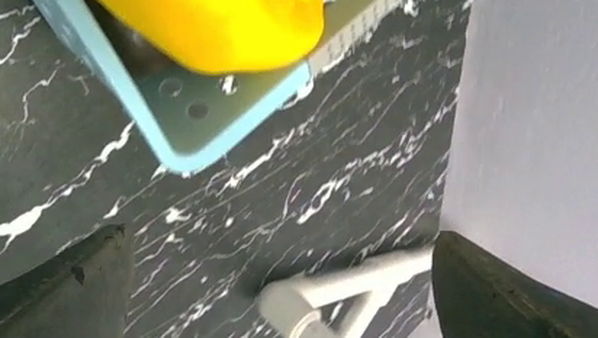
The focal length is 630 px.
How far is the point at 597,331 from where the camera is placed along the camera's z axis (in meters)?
0.087

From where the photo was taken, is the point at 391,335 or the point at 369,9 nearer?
the point at 369,9

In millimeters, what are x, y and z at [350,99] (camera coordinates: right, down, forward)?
(36, -49, 439)

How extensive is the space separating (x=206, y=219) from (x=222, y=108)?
18.7 centimetres

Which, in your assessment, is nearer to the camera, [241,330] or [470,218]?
[241,330]

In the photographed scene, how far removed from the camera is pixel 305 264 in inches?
21.34

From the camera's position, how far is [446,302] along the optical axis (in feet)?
0.447

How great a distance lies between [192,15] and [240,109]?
0.063 meters

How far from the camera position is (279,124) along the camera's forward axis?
0.393 metres

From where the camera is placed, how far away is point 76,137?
28.2 cm

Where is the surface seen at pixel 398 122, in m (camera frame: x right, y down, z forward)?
(0.082, -0.038, 0.520)

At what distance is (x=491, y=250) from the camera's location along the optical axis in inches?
29.36

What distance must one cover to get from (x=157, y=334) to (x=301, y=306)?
0.113m

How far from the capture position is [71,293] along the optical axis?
0.108m

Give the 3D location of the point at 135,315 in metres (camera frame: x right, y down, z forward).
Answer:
(-0.104, 0.093, 0.398)

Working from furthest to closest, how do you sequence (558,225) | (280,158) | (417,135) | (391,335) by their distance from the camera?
1. (391,335)
2. (558,225)
3. (417,135)
4. (280,158)

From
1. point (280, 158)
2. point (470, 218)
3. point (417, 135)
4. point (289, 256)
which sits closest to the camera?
point (280, 158)

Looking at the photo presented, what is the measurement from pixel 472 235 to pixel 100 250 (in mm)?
681

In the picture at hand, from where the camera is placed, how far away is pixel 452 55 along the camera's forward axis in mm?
519

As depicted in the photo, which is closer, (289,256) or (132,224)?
(132,224)

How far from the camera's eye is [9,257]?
0.959 ft

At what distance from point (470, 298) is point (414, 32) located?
361 mm

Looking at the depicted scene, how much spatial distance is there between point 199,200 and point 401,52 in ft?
0.612
